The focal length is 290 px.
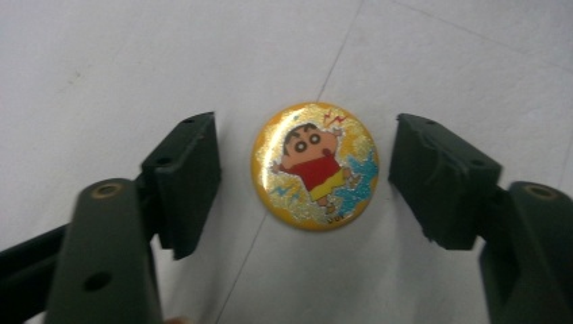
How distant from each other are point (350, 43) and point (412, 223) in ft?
0.24

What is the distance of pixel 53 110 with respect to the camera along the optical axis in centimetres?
10.8

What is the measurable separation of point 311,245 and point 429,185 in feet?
0.14

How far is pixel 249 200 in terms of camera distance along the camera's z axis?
0.10 m

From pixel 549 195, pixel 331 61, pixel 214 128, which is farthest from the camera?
pixel 331 61

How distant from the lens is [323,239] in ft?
0.33

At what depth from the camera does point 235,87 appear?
0.11m

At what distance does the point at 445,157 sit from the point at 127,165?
10.1 cm

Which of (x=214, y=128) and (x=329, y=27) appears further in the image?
(x=329, y=27)

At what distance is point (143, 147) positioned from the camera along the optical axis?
0.11m

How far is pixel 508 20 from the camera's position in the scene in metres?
0.12

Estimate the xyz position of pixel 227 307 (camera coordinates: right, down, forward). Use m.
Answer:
(-0.019, 0.048, 0.096)

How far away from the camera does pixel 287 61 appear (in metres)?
0.11

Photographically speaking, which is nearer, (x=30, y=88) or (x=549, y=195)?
(x=549, y=195)

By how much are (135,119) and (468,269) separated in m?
0.13

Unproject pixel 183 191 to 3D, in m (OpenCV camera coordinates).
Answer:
(-0.025, 0.007, 0.069)

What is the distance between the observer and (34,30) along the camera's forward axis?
11.5 cm

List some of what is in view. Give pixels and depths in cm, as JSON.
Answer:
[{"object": "small round pin badge", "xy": [316, 166], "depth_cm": 9.8}]
